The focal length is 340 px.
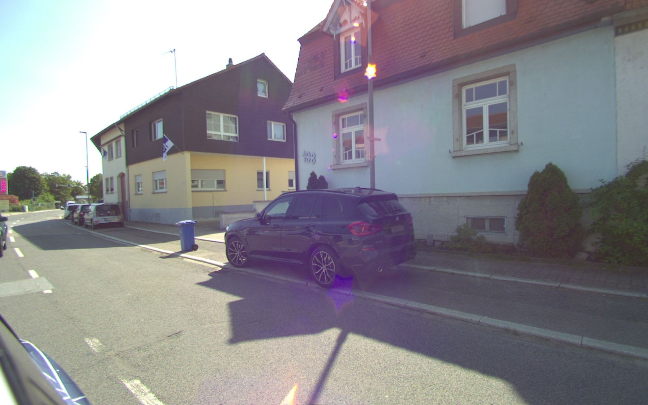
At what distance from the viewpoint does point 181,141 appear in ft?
62.2

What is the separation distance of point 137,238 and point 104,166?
1982 cm

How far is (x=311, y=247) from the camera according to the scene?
6.01 meters

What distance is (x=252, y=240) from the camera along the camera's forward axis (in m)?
7.20

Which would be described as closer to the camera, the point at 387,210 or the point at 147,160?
the point at 387,210

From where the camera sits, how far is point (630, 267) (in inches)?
226

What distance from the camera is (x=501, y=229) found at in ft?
26.4

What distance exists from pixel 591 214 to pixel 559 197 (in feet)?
3.29

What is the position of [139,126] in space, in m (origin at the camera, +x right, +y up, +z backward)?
(-12.47, 5.06, -23.44)

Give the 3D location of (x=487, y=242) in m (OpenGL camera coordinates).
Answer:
(4.05, -0.97, -8.09)

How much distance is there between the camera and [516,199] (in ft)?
25.2

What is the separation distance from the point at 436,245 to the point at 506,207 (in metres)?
1.84

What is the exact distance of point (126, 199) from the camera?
27.1m

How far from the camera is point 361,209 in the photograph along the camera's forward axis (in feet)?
17.4

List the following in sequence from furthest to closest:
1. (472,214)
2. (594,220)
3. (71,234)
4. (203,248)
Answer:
1. (71,234)
2. (203,248)
3. (472,214)
4. (594,220)

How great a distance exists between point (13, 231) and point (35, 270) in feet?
59.6

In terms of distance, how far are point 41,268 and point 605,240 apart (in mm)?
12747

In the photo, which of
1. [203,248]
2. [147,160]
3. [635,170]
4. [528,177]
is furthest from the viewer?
[147,160]

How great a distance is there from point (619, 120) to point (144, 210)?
79.9ft

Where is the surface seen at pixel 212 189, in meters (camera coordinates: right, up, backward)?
(-8.22, 0.91, -25.85)

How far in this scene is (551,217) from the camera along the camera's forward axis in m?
6.79

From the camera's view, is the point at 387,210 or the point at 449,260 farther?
the point at 449,260
